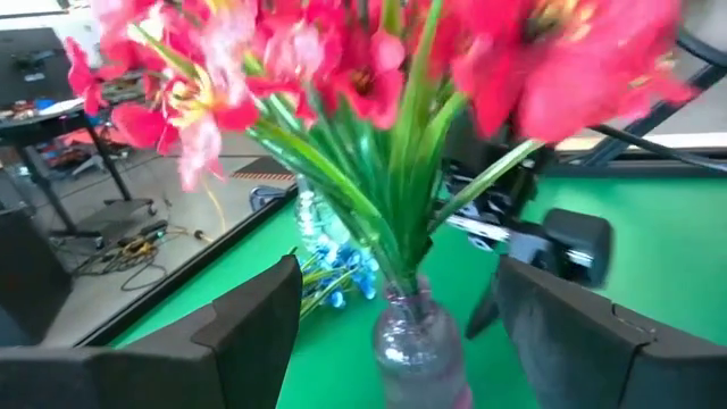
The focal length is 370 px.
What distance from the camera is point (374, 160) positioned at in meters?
0.15

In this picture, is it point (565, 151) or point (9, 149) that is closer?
point (565, 151)

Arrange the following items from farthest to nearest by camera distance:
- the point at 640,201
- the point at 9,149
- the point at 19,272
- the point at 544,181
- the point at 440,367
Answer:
1. the point at 9,149
2. the point at 19,272
3. the point at 544,181
4. the point at 640,201
5. the point at 440,367

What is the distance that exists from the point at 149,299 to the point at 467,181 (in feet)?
1.44

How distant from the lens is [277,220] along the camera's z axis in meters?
0.64

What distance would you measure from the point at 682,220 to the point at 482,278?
0.837 feet

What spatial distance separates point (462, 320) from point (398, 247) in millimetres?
218

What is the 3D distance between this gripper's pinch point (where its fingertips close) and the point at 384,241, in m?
0.07

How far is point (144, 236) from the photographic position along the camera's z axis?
2729 millimetres

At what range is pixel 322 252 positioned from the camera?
0.44 m

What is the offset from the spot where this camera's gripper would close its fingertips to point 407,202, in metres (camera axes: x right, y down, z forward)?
(0.008, -0.021, 0.052)

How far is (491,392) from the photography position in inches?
11.40

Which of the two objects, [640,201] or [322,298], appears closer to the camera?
[322,298]

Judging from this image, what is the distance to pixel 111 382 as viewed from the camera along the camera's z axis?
38 mm

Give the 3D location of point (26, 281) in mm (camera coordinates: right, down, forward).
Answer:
(-1781, 383, 1907)

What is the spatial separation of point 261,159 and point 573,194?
3.67 meters

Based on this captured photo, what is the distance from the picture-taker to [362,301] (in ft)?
1.35

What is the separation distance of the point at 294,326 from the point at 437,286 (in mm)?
337

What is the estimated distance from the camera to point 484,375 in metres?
0.30

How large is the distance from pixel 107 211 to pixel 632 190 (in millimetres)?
3648

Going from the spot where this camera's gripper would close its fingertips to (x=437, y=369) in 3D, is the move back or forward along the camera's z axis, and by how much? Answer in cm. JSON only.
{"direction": "forward", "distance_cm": 11.3}

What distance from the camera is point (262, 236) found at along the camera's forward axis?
60.0 centimetres

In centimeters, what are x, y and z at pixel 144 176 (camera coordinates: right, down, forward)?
(-241.1, -34.1, 396.9)

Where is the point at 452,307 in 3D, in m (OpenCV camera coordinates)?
(0.089, 0.103, 0.380)

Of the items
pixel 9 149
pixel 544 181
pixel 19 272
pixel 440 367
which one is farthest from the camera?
pixel 9 149

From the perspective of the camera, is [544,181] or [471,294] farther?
[544,181]

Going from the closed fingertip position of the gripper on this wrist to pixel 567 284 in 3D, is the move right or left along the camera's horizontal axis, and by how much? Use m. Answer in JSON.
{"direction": "right", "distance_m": 0.035}
